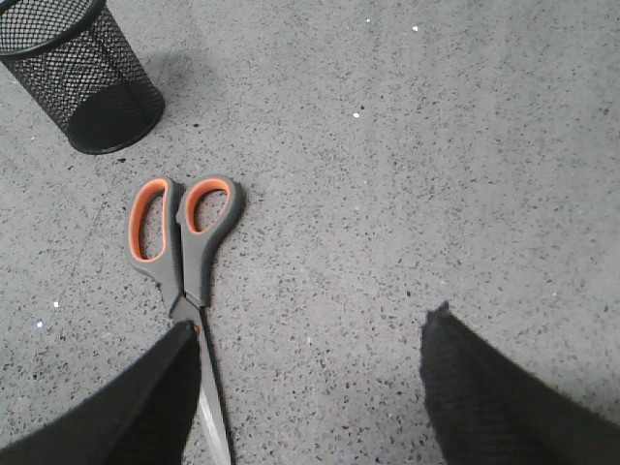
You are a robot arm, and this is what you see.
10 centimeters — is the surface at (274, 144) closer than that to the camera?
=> no
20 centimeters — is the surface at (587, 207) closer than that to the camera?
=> no
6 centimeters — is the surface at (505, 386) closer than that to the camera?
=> no
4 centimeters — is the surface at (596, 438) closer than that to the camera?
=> no
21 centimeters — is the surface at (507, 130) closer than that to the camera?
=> no
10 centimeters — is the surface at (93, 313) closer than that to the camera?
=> no
